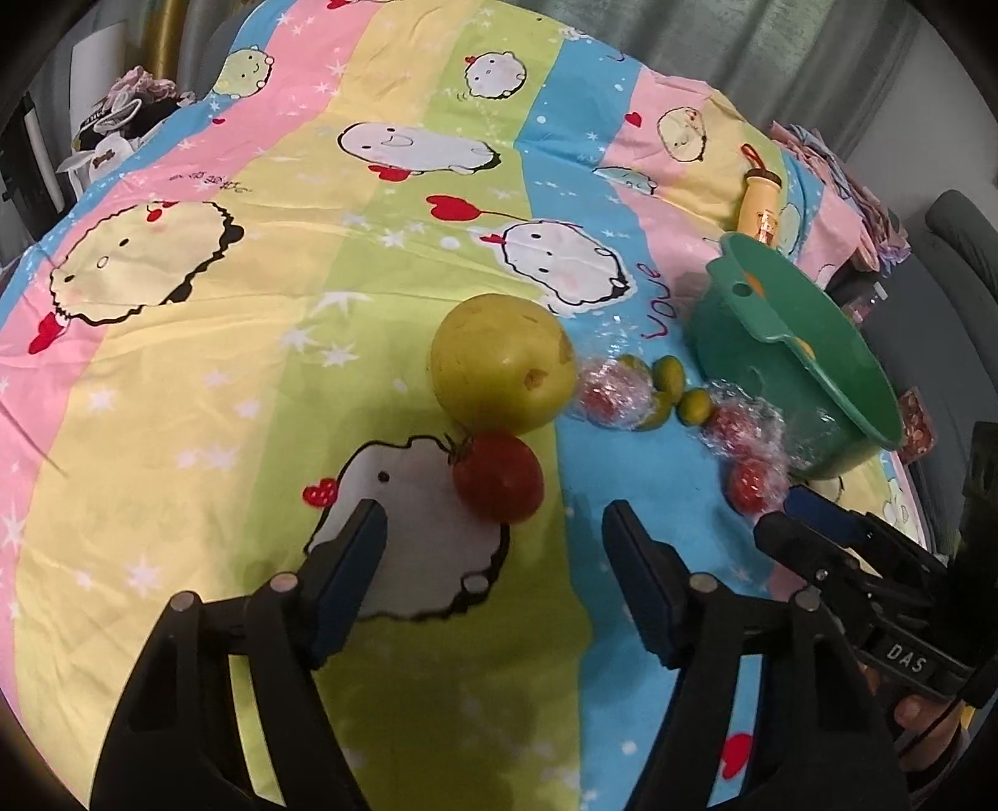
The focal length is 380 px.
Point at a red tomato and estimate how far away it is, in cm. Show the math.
Pixel: (498, 476)
Endpoints: (463, 455), (540, 504)
Size in the image = √((540 − 463)² + (504 − 455)²) = 91 px
Physical size ≈ 3.2 cm
Depth = focal length × physical size / size in the image = 380 × 3.2 / 91 = 13.4 cm
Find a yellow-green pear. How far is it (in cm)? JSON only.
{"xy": [501, 362], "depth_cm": 12.5}
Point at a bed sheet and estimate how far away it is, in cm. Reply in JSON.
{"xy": [186, 387], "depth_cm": 12.2}
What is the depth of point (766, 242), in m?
0.433
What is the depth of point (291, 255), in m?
0.179
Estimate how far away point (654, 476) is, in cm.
17.1
